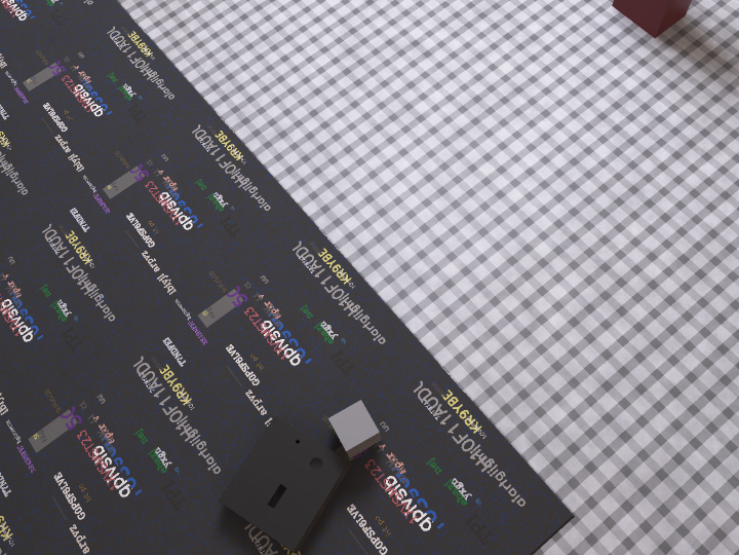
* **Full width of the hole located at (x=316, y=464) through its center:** 0.012m
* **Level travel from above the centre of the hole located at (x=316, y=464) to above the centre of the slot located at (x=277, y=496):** 0.046m
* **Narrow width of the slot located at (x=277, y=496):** 0.008m
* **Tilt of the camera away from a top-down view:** 24 degrees
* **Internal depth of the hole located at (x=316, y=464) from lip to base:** 0.003m
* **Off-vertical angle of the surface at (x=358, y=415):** 90 degrees
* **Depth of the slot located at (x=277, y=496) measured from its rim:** 0.008m
